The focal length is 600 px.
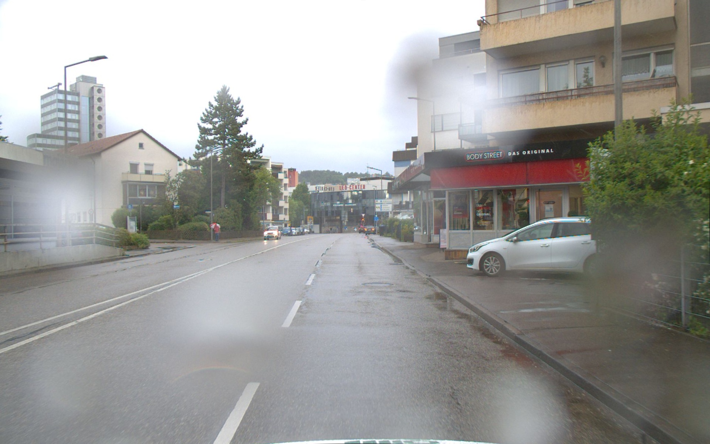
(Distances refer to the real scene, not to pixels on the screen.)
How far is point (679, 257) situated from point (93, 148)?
71.6 metres

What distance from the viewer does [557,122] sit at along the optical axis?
19341 millimetres

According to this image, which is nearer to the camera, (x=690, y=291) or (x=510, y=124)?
(x=690, y=291)

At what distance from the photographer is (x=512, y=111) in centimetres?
2008

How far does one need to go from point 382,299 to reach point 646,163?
536cm

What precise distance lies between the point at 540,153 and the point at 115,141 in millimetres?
61458

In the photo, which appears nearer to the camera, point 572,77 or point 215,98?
point 572,77

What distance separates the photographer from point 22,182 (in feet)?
77.9

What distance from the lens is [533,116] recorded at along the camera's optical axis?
64.7ft

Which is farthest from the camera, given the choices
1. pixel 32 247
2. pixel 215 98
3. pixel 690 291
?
pixel 215 98

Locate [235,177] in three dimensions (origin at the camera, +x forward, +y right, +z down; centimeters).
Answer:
(6696, -1409, -438)

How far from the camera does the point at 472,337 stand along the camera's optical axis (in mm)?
8067

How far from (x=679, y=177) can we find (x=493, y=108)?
44.2 feet

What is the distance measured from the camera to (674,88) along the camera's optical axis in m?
17.6

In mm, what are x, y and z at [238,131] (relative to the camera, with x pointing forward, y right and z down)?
(67877, -13885, -9423)

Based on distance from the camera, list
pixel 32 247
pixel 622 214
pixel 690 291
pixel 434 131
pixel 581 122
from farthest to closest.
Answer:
pixel 434 131, pixel 32 247, pixel 581 122, pixel 622 214, pixel 690 291

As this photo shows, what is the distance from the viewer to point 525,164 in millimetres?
20060

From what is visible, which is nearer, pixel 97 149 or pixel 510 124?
pixel 510 124

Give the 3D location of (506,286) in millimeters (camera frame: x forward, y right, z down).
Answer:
(13189, 3227, 1441)

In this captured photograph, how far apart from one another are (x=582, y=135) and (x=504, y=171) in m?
2.89

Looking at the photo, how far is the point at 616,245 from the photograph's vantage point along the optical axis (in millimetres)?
9427

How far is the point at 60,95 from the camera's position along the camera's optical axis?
2691cm

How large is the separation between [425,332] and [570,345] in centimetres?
216
